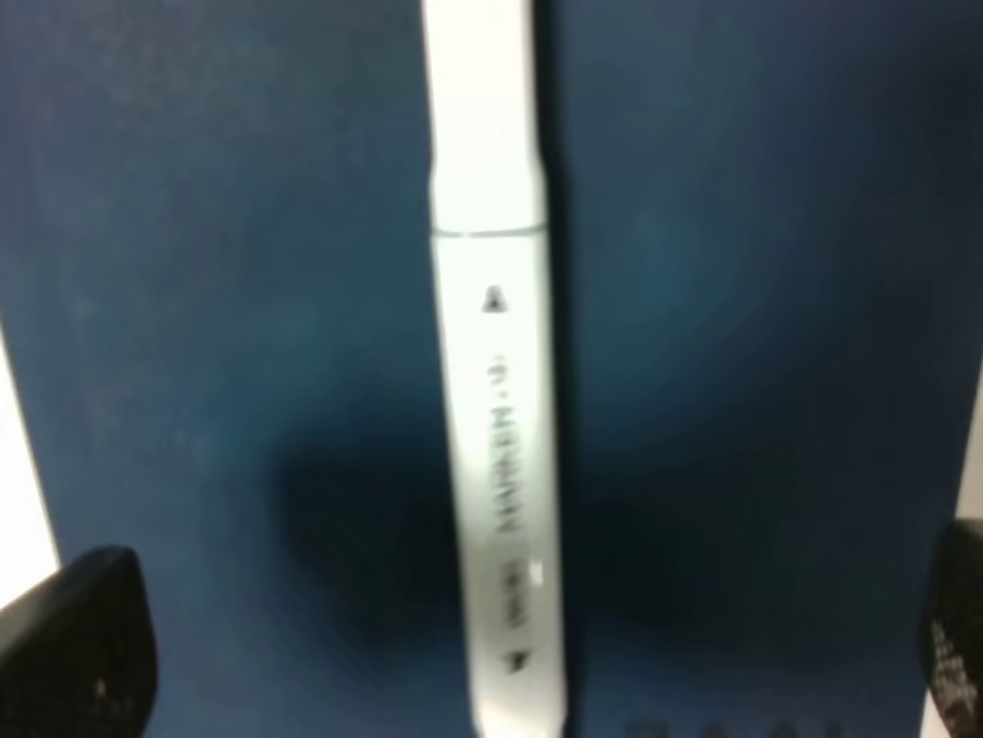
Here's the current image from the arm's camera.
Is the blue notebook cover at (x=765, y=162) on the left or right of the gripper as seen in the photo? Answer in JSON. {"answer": "right"}
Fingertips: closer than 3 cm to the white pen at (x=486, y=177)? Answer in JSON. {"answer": false}
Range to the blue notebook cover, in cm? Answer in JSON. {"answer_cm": 13.8}
